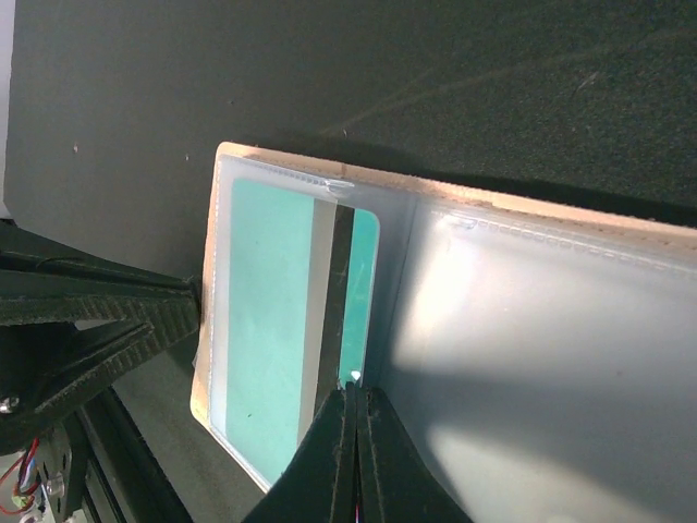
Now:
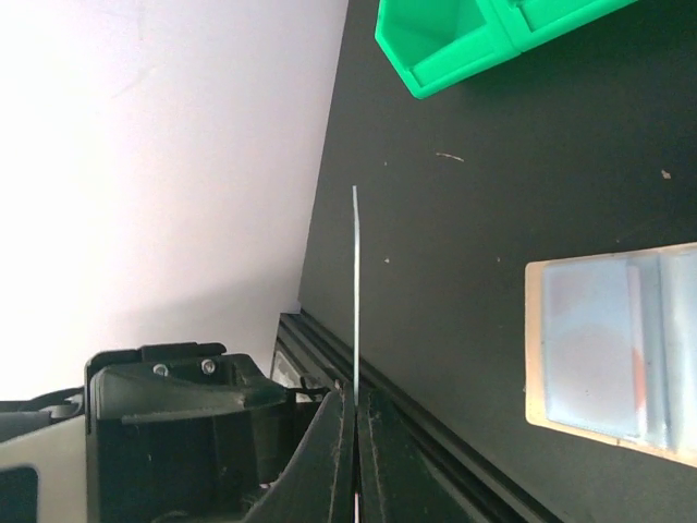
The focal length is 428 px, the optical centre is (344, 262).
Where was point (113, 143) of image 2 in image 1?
out of view
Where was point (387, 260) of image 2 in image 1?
[75, 148]
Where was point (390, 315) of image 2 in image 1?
[78, 238]
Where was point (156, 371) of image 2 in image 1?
moved
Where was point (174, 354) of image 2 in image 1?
moved
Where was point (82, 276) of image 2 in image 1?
out of view
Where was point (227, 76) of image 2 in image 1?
out of view
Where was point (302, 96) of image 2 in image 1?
out of view
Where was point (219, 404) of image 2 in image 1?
moved
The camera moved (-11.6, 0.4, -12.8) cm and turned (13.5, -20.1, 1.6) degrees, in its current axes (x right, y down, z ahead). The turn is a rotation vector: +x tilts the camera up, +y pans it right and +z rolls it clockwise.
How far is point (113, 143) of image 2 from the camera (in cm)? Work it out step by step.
Match in image 1: out of view, so can't triangulate
Depth by eye ≈ 60.4 cm
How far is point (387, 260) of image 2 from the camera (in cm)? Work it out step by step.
Match in image 1: (75, 148)
Lens distortion: small
Corrected for the turn = (75, 148) rotated by (-13.5, 20.1, -1.6) degrees = (256, 265)
Shift in x = 256 - 387 = -131 px
Pixels from centre = 256 - 344 = -88 px
Depth = (focal length * move right - pixels from centre * move ahead) / shift = (428 * (-11.6) - (-88) * (-12.8)) / (-131) = (-4964.8 - 1126.4) / (-131) = -6091.2 / (-131) = 46.5 cm
